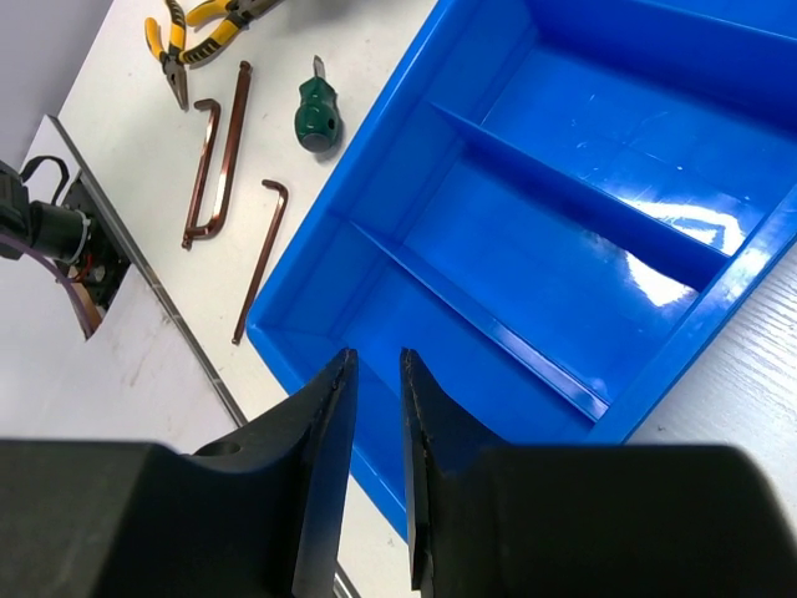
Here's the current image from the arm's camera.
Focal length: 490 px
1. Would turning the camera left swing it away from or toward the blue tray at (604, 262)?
Away from
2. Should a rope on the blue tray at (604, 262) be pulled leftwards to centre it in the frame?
Yes
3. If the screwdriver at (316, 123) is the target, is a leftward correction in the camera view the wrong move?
No
